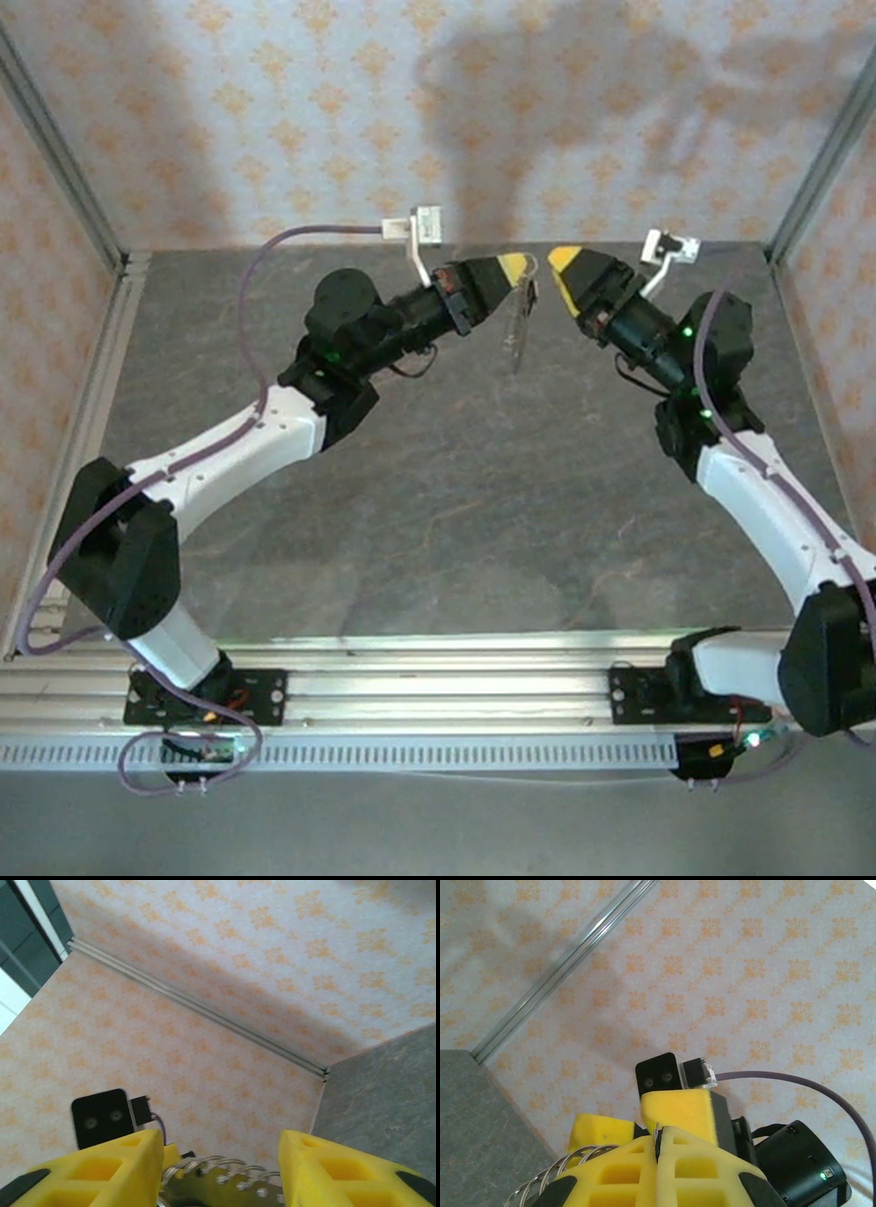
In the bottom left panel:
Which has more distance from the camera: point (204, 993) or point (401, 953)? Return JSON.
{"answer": "point (204, 993)"}

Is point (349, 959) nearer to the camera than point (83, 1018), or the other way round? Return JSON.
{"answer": "point (349, 959)"}

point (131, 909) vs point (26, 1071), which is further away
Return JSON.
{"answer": "point (26, 1071)"}

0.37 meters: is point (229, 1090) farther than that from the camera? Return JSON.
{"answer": true}

